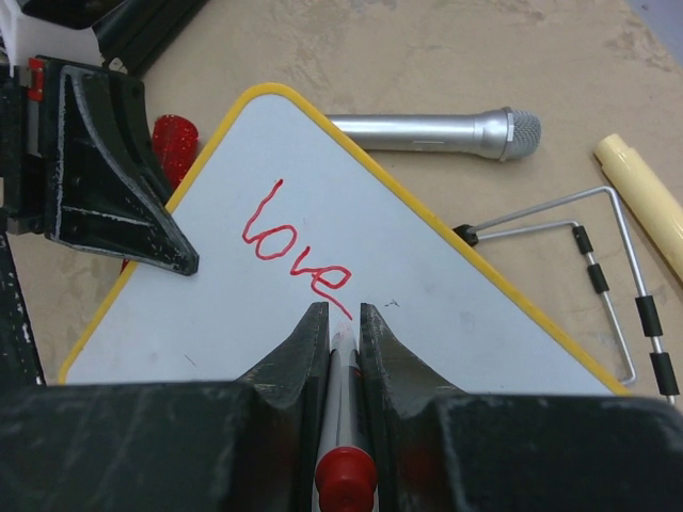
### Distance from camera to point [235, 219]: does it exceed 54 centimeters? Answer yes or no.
no

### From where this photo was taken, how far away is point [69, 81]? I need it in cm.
Close to 21.1 centimeters.

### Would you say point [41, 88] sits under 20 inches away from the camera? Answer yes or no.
yes

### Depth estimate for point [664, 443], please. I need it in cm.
Roughly 3.2 centimeters from the viewpoint.

